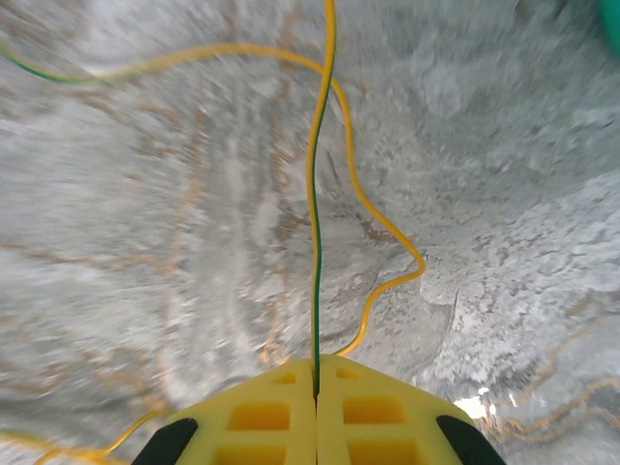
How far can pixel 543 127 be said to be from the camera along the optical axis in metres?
0.11

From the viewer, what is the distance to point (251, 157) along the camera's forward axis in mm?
120

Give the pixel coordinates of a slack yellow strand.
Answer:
(373, 208)

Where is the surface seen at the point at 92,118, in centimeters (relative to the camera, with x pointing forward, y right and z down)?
(12.2, -7.1, -3.7)

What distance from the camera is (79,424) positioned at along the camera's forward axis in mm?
135

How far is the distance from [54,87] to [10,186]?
3.7cm

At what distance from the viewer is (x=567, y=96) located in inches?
4.38

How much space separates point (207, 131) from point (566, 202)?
0.372ft

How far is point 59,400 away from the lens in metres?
0.14

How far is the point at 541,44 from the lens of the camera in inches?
4.33

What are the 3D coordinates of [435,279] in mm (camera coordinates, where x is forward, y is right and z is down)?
(120, 40, 15)

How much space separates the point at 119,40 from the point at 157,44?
1.2 centimetres

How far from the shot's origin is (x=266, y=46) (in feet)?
0.38

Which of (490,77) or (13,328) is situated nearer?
(490,77)

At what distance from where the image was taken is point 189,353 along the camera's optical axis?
0.423 feet

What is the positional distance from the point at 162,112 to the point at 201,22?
3.0 centimetres
